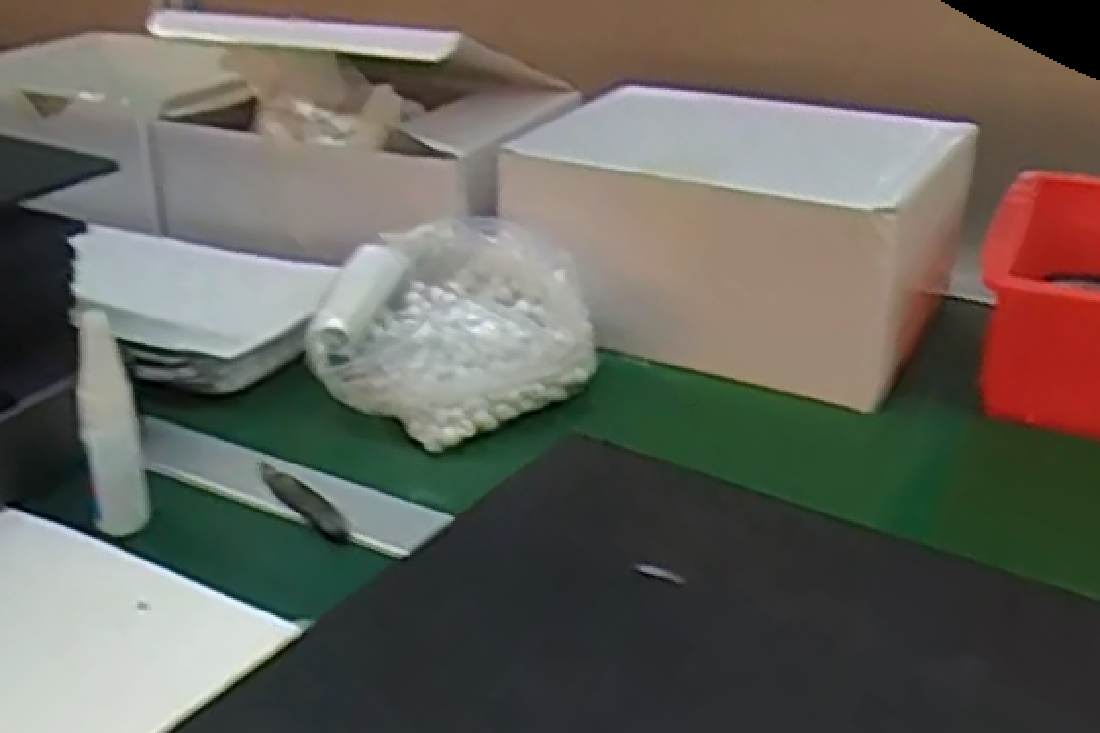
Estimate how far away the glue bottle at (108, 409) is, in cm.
55.8
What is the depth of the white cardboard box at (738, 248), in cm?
75.8
